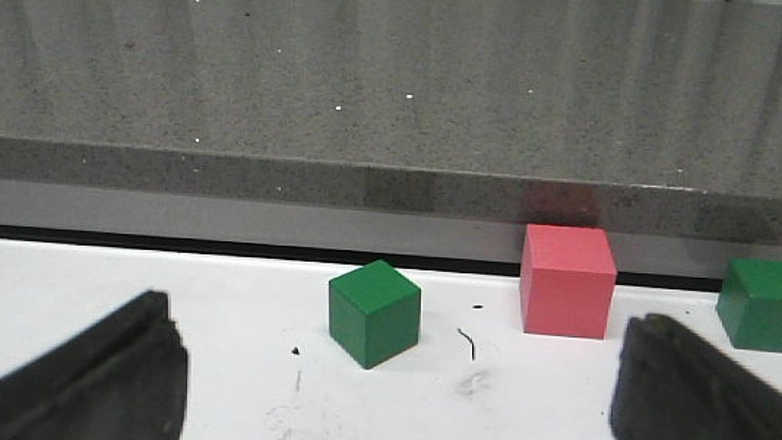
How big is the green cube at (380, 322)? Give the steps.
True size ≈ 6.6 cm
Endpoints: (354, 270), (396, 354)
Apparent size = √((396 - 354)² + (354 - 270)²) = 94 px
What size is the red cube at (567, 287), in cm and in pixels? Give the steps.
True size ≈ 8.3 cm
Endpoints: (564, 335), (571, 226)
Apparent size = √((571 - 564)² + (335 - 226)²) = 109 px
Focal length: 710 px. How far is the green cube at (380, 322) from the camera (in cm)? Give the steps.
Distance from the camera = focal length · true size / apparent size = 710 · 6.6 / 94 = 49.9 cm
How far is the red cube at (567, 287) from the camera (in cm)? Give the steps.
Distance from the camera = focal length · true size / apparent size = 710 · 8.3 / 109 = 54.1 cm
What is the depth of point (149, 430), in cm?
10.0
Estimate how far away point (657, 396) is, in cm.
10.2
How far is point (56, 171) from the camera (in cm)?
59.1
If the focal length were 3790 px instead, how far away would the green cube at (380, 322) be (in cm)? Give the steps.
Distance from the camera = focal length · true size / apparent size = 3790 · 6.6 / 94 = 266.1 cm
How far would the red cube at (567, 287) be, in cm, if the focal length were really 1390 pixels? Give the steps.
Distance from the camera = focal length · true size / apparent size = 1390 · 8.3 / 109 = 105.8 cm
